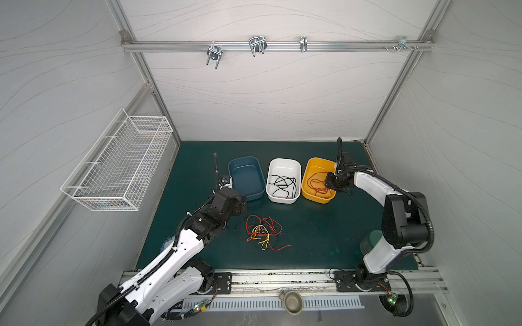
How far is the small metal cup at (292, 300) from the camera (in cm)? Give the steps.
Physical span ≈ 7.0 cm
Edges: (284, 304), (301, 295)
Span in the image = √((301 - 284)² + (304 - 295)²) = 19 px
Focal length ≈ 200 px
Distance from the camera = focal length · physical span / span in the image = 200 · 7.0 / 19 = 73.7 cm
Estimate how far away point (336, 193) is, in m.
0.932
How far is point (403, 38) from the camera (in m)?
0.778
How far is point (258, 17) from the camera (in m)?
0.761
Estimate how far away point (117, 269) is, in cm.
73.4
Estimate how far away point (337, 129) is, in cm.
120.2
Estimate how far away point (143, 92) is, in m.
0.881
